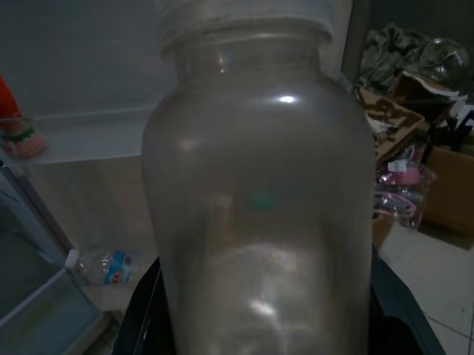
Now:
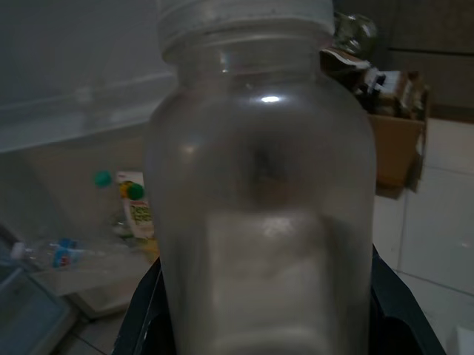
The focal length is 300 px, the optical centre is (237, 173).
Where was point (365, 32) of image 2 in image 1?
[457, 59]
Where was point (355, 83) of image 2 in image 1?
[439, 115]
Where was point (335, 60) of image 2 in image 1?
[421, 88]
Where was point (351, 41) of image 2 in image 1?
[437, 68]
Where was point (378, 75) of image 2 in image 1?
[471, 109]
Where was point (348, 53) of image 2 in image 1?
[433, 81]
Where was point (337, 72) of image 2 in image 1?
[422, 100]
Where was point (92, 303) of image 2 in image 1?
hidden
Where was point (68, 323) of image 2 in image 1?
[98, 329]
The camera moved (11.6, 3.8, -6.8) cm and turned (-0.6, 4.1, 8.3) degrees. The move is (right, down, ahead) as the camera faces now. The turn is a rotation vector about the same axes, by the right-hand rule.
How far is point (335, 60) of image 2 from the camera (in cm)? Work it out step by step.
In image 1: (421, 88)
Lens distortion: small
Corrected for the turn = (421, 88) rotated by (0.6, -4.1, -8.3) degrees = (380, 65)
Parallax in x = 380 - 335 = 45 px
Pixels from centre = 380 - 237 = 143 px
Depth = (focal length × move right - pixels from centre × move ahead) / parallax = (300 × 11.6 - 143 × (-6.8)) / 45 = (3480 - (-972.4)) / 45 = 4452.4 / 45 = 98.9 cm
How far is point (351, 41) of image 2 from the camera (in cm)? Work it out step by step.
In image 1: (437, 68)
Lens distortion: small
Corrected for the turn = (437, 68) rotated by (0.6, -4.1, -8.3) degrees = (392, 44)
Parallax in x = 392 - 351 = 41 px
Pixels from centre = 392 - 237 = 155 px
Depth = (focal length × move right - pixels from centre × move ahead) / parallax = (300 × 11.6 - 155 × (-6.8)) / 41 = (3480 - (-1054)) / 41 = 4534 / 41 = 110.6 cm
